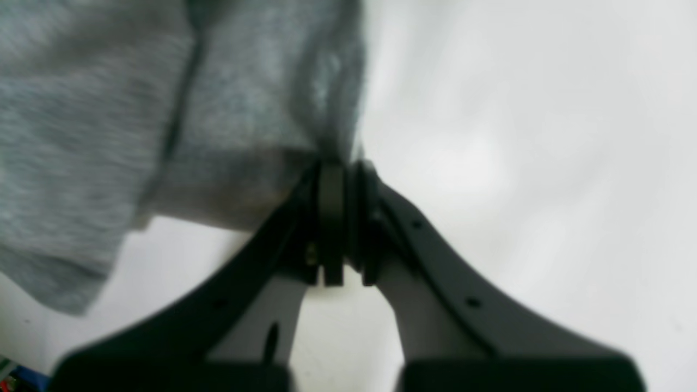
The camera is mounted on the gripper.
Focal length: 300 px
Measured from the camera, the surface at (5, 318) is 17 cm away.
